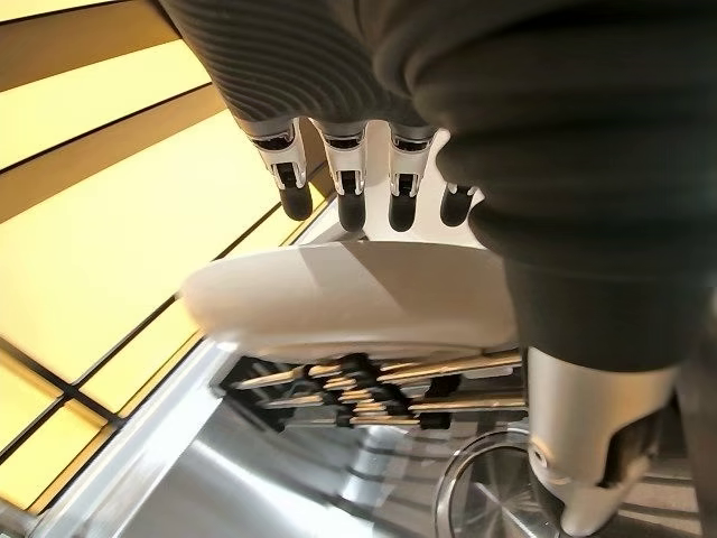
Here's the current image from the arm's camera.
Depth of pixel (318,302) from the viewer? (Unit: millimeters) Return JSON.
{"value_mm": 128}
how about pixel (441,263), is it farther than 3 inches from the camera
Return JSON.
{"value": true}
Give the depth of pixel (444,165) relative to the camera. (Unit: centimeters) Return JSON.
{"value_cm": 6.5}
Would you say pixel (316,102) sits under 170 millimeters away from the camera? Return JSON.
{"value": true}
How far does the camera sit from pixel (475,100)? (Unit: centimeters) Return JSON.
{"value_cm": 5.2}
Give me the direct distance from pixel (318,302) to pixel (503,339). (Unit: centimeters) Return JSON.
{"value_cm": 6.8}
